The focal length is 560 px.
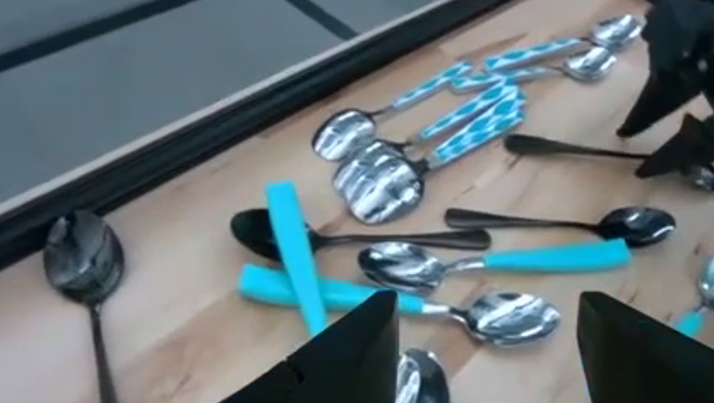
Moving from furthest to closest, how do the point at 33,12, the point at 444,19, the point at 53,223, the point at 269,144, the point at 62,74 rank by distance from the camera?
the point at 33,12, the point at 62,74, the point at 444,19, the point at 269,144, the point at 53,223

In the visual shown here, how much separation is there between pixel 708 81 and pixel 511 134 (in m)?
0.152

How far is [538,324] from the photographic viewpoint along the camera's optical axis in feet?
1.057

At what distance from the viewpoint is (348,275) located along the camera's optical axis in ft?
1.172

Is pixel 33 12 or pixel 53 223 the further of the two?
pixel 33 12

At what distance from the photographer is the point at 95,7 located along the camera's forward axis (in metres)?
1.897

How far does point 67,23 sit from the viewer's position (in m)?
1.835

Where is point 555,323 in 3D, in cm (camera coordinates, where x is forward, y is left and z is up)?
(32.4, -12.2, -7.5)

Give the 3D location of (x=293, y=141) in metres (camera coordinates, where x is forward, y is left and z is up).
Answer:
(0.428, 0.045, 0.044)

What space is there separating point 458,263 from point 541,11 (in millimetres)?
357

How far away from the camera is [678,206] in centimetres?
41.9

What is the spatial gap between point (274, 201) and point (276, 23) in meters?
1.717

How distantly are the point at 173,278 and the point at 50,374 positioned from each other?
77 millimetres

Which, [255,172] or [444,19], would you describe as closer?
[255,172]

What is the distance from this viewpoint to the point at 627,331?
0.260 feet

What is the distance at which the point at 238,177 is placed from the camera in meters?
0.400

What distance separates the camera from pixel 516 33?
0.551 metres

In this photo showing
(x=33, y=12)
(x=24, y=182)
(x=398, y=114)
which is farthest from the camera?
(x=33, y=12)

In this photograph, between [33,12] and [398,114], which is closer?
[398,114]

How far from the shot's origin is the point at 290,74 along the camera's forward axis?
0.454 m

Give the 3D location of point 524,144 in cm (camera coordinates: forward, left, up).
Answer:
(44.4, -13.8, 4.7)

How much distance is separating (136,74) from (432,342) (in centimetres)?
160.5

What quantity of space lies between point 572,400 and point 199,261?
0.790 ft
